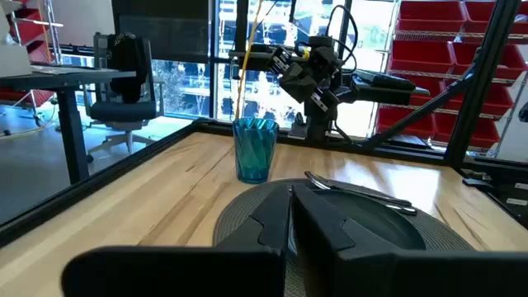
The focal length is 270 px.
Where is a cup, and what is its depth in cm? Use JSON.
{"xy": [256, 131], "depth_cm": 47.0}
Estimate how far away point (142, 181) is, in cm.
47.3
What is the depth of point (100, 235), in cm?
34.1
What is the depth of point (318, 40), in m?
0.57
